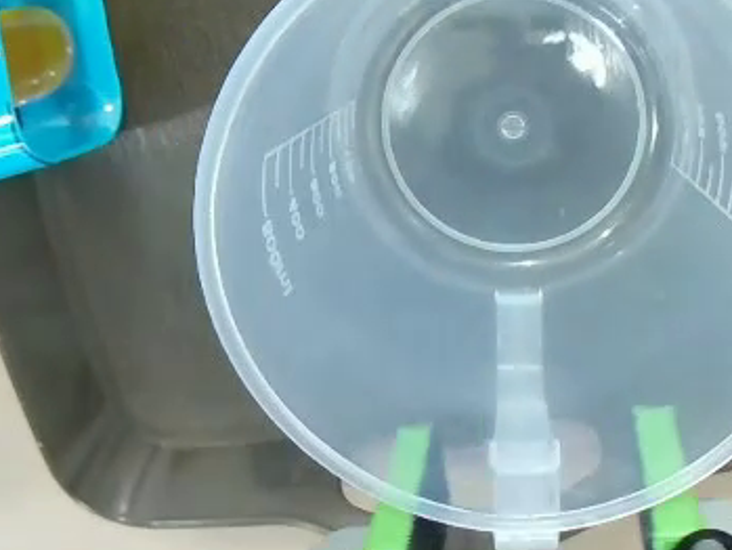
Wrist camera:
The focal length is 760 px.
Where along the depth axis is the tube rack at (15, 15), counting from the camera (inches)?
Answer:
Close to 7.0 in.
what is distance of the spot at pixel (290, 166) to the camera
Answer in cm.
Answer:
It's about 13.7 cm away.
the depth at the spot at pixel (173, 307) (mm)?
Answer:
About 247 mm from the camera.
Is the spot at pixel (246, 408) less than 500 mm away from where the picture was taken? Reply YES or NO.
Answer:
YES
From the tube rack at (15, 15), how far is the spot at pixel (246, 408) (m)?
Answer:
Around 0.146 m, point to point.
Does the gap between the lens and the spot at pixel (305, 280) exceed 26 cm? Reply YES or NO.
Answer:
NO
